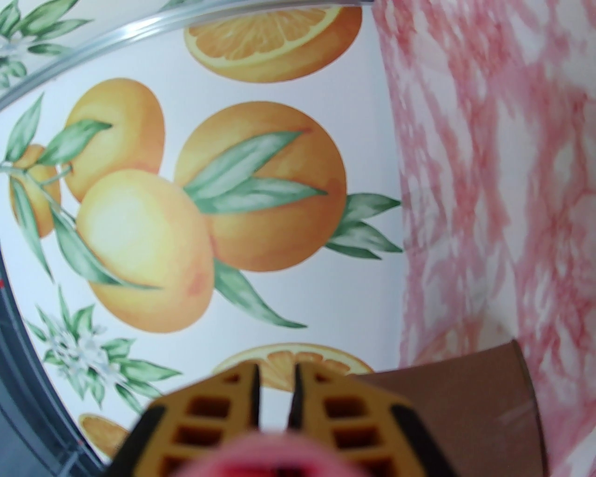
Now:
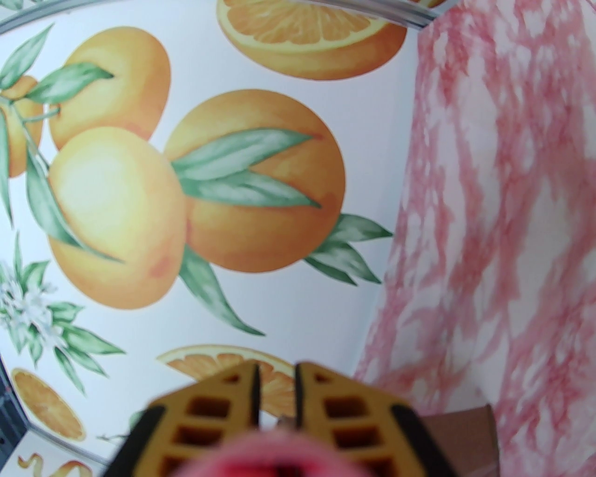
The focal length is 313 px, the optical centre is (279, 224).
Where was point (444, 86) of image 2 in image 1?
[403, 50]
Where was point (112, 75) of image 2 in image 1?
[111, 125]
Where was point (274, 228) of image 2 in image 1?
[289, 224]
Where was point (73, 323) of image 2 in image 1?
[128, 357]
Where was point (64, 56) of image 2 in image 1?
[62, 118]
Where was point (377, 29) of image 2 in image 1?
[334, 16]
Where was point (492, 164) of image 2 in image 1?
[456, 106]
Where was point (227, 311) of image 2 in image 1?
[266, 311]
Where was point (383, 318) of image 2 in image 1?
[411, 284]
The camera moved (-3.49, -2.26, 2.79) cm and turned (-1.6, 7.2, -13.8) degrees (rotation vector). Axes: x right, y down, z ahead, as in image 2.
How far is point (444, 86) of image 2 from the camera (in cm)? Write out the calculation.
Match in image 1: (403, 50)
Lens distortion: too large to triangulate
Depth by eye ≈ 30.0 cm
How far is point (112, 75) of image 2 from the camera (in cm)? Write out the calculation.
Match in image 1: (111, 125)
Lens distortion: too large to triangulate
Depth by eye ≈ 39.6 cm
